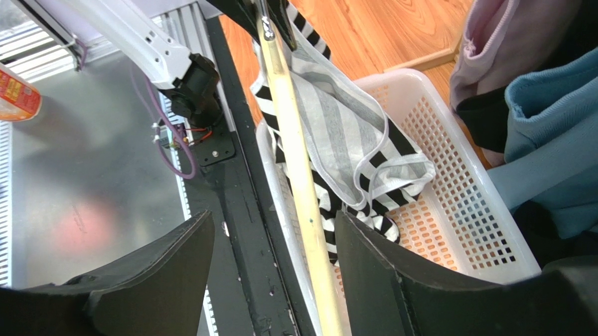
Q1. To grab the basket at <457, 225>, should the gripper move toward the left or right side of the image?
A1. right

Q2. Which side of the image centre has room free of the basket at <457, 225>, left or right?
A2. left

